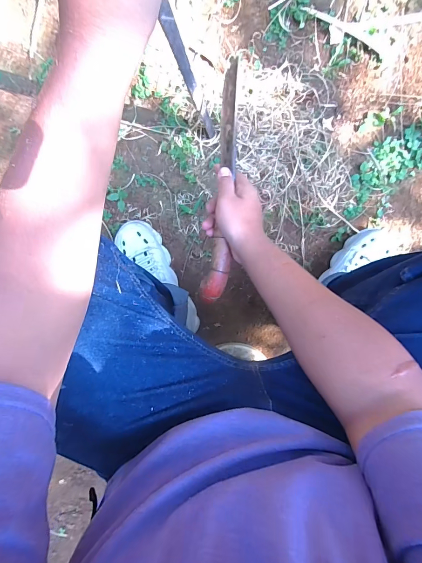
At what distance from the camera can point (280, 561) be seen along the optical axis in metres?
0.179

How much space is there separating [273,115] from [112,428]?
0.628 meters

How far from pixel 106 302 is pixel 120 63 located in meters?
0.203

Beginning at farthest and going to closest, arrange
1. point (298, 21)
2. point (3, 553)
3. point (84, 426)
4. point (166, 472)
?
point (298, 21) → point (84, 426) → point (166, 472) → point (3, 553)

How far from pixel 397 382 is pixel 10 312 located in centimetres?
30.3

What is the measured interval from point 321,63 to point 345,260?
1.331ft

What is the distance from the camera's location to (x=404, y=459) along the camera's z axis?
0.221 m

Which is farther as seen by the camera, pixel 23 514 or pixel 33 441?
pixel 33 441

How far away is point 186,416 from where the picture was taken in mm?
347

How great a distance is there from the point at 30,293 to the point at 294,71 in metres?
0.664

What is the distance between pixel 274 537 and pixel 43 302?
0.212 metres

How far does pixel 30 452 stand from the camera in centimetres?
20.0

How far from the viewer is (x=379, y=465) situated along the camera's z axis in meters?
0.235

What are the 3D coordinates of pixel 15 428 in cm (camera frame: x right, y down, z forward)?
(-12.4, 9.3, 19.9)

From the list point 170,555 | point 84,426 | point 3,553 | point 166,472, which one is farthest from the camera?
point 84,426

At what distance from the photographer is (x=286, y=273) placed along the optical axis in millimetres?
355

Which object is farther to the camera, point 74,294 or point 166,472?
point 166,472

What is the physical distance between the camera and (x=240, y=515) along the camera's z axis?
213 millimetres

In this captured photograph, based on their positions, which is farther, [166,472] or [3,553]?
[166,472]

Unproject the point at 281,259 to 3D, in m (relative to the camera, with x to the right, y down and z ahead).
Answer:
(0.083, -0.026, 0.371)

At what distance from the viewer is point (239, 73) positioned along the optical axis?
63.9 cm

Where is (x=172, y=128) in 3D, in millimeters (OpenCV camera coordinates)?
(-81, -318, 654)

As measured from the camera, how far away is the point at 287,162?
64.3 centimetres
